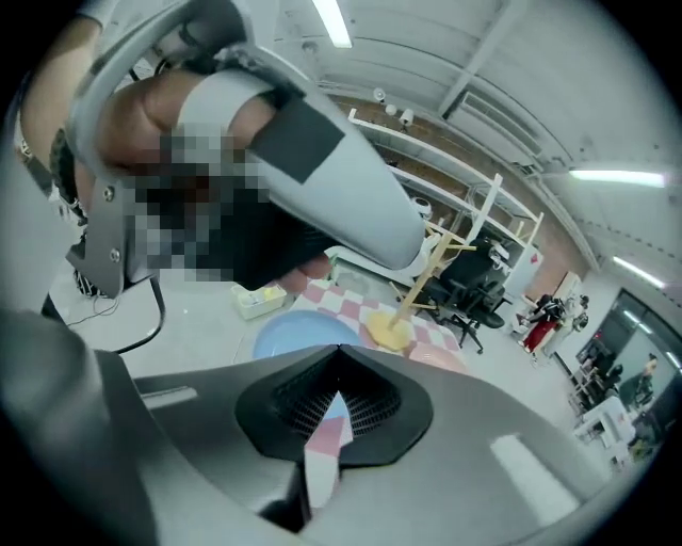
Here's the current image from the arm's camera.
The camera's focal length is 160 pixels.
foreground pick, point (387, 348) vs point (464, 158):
point (387, 348)
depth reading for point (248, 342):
87.3 centimetres
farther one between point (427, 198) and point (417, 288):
point (427, 198)
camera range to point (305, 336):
35.5 centimetres
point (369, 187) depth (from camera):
9.4 centimetres
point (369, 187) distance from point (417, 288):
36.4 centimetres
